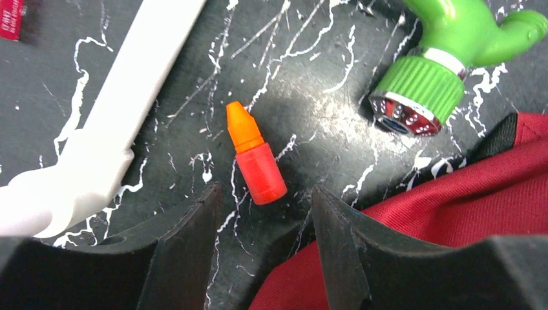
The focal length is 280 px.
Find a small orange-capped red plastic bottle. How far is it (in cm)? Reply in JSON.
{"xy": [257, 169], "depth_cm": 15.3}
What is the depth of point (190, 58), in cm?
16.5
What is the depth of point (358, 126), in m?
0.165
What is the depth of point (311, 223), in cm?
17.6
